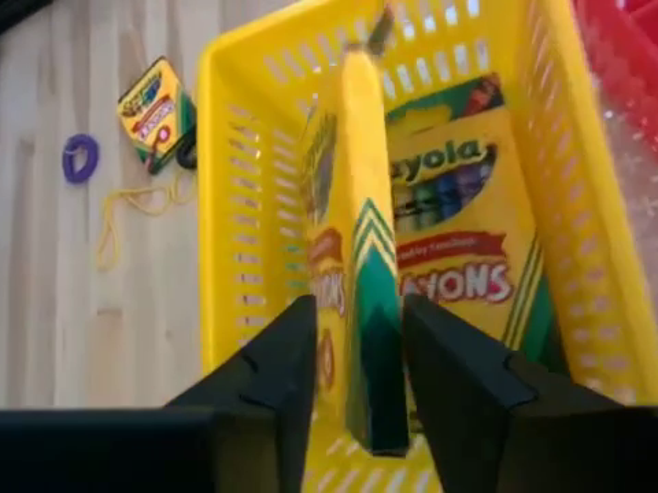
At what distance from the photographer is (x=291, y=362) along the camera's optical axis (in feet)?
0.233

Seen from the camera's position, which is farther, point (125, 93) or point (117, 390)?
point (125, 93)

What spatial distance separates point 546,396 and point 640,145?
27.4 cm

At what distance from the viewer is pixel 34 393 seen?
0.429 metres

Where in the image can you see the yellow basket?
(240, 206)

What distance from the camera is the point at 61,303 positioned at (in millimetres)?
441

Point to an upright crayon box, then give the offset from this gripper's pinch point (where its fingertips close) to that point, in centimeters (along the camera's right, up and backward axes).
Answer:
(357, 274), offset (-0.4, 1.2, 0.7)

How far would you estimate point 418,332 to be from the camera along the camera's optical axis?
0.093 m

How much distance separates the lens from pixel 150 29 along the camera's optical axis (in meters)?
0.475

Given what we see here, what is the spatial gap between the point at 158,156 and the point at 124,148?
0.206 feet

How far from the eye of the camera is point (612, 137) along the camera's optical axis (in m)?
0.277

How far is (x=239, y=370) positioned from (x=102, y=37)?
1.858ft

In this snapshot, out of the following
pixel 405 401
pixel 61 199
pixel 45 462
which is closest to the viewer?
pixel 45 462

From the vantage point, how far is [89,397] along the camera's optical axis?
0.401m

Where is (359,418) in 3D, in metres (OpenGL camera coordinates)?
(0.007, -0.038, -0.099)

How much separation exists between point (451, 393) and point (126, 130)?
0.451 m

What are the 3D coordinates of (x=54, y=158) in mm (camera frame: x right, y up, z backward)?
(-307, 99, -494)

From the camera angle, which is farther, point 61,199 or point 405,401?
point 61,199

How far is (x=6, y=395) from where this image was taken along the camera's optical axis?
1.458 feet
